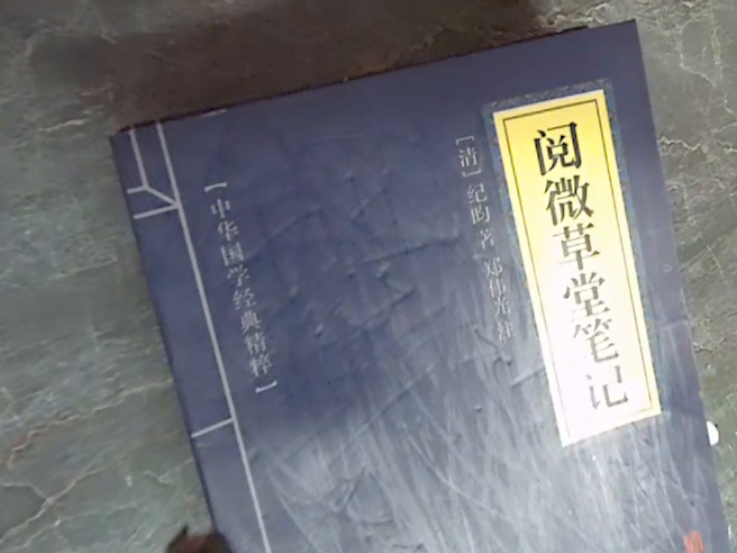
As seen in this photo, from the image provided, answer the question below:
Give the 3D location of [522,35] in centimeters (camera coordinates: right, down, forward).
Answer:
(4.9, -7.3, 23.9)

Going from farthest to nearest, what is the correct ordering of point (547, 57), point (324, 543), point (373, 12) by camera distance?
point (373, 12)
point (324, 543)
point (547, 57)

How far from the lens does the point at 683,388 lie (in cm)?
20.7

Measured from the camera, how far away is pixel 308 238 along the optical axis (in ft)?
0.651

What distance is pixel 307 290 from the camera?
0.657 ft

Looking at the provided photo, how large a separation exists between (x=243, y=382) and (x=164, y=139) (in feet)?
0.183

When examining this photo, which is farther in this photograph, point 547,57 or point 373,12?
point 373,12

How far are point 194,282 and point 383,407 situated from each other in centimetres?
5.3

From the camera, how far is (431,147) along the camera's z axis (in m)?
0.196

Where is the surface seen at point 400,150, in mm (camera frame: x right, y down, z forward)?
(8, -30, 196)

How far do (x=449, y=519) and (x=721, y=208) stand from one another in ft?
0.459

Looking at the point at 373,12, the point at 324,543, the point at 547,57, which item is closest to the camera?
the point at 547,57

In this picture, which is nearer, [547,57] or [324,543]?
[547,57]

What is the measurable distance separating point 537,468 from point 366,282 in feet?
0.220

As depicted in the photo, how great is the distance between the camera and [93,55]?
220 millimetres

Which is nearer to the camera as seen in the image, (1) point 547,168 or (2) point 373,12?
(1) point 547,168

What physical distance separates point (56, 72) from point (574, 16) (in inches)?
5.82

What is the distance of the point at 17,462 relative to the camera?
0.227 m

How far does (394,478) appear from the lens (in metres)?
0.209

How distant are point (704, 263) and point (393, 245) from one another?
0.127 m

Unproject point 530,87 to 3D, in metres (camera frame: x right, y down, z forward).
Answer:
(0.041, -0.045, 0.190)

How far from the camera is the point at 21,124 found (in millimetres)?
219

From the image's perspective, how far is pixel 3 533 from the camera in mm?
229
